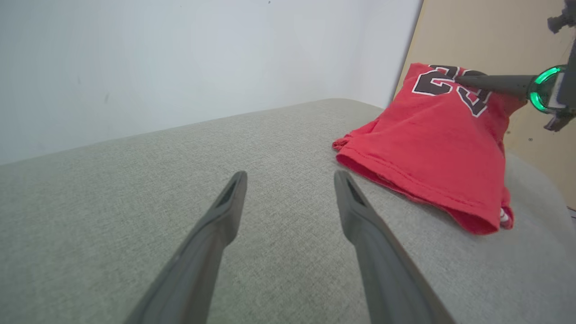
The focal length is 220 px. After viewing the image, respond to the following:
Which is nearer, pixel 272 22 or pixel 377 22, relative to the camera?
pixel 272 22

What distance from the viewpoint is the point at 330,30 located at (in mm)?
620

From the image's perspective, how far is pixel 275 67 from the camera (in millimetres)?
574

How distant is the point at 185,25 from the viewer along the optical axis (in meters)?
0.41

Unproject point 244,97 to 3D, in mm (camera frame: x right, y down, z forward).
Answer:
(-108, -146, 556)

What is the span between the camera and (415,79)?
0.982 feet

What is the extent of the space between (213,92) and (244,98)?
79mm

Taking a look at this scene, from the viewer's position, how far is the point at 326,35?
2.033 feet

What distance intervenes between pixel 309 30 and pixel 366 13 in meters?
0.23

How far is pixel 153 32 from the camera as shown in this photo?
1.260 feet

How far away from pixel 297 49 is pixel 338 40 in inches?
5.89

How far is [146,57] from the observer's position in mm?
393

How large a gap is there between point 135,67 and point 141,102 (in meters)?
0.06

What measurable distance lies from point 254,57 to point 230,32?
79mm

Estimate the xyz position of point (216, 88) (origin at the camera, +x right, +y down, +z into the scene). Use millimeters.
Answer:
(-161, -154, 505)

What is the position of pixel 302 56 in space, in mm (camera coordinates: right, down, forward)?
(43, -273, 607)

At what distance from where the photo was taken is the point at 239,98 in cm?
54.9

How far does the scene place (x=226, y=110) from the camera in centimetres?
54.1

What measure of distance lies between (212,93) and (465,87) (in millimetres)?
461
